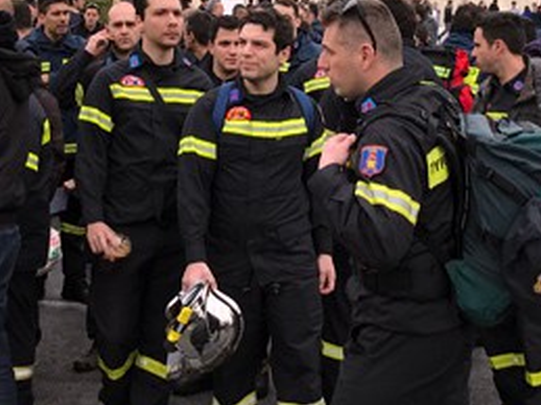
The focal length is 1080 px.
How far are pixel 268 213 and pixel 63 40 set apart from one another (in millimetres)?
4221

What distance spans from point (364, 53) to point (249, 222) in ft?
4.97

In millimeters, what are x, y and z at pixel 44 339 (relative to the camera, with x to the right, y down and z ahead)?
(-1537, 926, 7451)

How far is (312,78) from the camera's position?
7.02 m

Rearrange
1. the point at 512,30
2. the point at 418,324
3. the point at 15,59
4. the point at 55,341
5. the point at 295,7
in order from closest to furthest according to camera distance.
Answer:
the point at 418,324
the point at 15,59
the point at 512,30
the point at 55,341
the point at 295,7

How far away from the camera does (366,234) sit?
340 cm

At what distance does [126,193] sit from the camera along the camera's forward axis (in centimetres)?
534

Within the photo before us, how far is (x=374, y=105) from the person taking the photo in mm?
3689

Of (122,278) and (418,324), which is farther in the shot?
(122,278)

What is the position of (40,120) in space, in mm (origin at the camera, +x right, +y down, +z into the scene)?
(-1231, -444, 5767)

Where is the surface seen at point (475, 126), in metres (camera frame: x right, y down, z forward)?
(0.68, -0.26, 3.60)

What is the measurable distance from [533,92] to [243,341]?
2.12 meters

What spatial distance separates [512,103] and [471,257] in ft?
8.21

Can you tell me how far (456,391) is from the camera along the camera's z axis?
3.69m

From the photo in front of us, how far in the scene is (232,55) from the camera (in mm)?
5685

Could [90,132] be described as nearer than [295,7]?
Yes

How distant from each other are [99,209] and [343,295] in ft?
4.44

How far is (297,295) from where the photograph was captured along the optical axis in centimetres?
490

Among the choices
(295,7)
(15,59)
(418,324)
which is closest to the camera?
(418,324)

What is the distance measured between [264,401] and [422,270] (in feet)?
10.0

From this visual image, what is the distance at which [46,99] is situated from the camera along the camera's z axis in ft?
20.6

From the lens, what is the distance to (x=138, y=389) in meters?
5.30

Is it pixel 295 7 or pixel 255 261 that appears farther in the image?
pixel 295 7
